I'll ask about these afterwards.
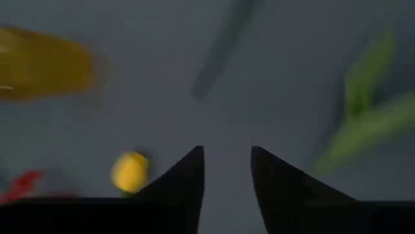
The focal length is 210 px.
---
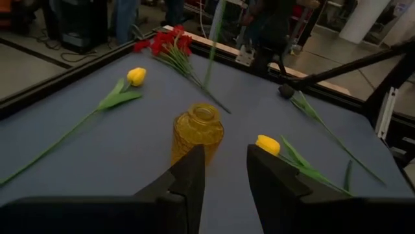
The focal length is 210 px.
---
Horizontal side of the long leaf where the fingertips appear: right
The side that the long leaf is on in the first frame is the right.
